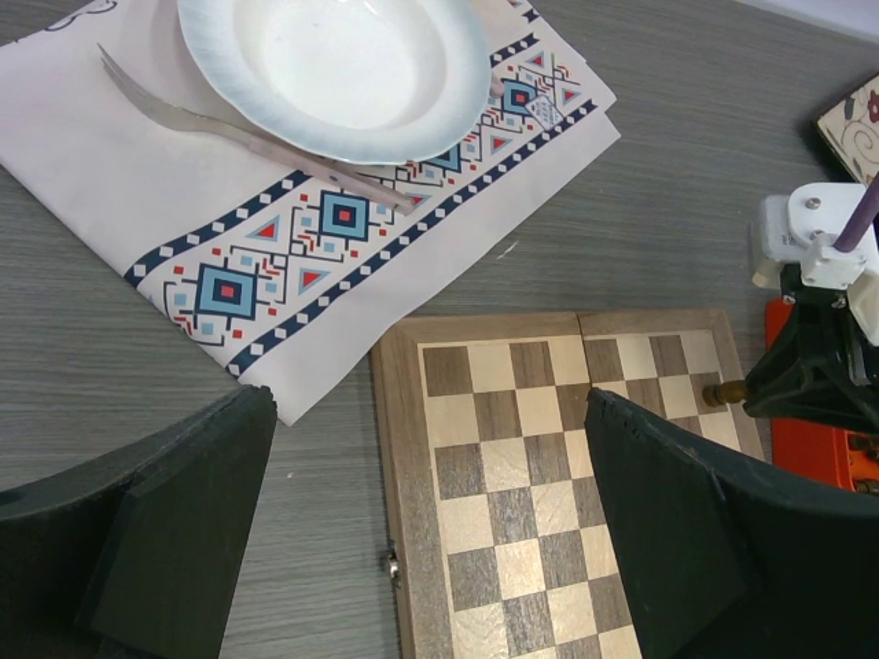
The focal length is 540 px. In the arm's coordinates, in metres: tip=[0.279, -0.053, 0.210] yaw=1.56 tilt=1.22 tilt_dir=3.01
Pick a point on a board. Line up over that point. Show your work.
Board: pixel (501, 538)
Spot straight below the gripper: (330, 459)
Offset right in the picture ≈ 0.100 m
Offset up in the picture ≈ -0.046 m
Picture right, in the arm's axes = (cos(yaw), sin(yaw)) = (cos(1.56), sin(1.56)) = (0.011, 1.000)
Picture up, in the arm's axes = (-sin(yaw), cos(yaw)) = (-1.000, 0.011)
Move = offset right × picture right + offset up × picture up = 0.100 × (0.011, 1.000) + (-0.046) × (-1.000, 0.011) = (0.047, 0.099) m
New position = tip + move = (0.279, -0.053) + (0.047, 0.099) = (0.326, 0.046) m
Length of the move = √(0.047² + 0.099²) = 0.110 m
Lined up before the move (within 0.02 m)? 0.110 ≥ 0.02, so no
